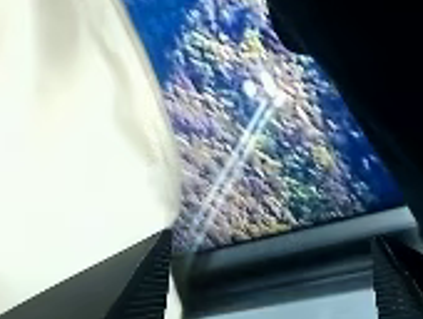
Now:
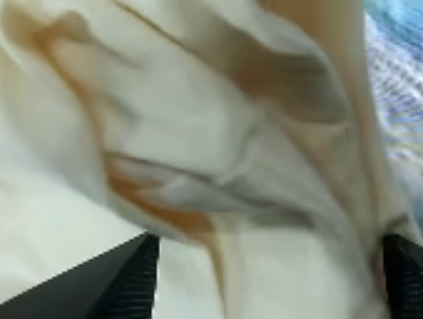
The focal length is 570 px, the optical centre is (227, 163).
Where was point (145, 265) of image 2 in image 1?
on the gripper
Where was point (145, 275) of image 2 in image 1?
on the gripper
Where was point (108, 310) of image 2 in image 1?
on the gripper
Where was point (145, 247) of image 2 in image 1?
on the gripper
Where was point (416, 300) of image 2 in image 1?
on the gripper
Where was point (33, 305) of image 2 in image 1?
on the gripper
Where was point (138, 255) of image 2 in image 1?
on the gripper
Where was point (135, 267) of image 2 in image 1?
on the gripper
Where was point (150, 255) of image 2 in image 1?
on the gripper
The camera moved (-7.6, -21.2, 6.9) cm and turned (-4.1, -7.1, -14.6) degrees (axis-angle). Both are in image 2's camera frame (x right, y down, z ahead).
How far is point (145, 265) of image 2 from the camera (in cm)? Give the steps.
Match in image 1: it moves with the camera, so can't triangulate
Depth ~ 15.2 cm
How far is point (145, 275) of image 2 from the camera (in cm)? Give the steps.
Match in image 1: it moves with the camera, so can't triangulate
Depth ~ 15.3 cm
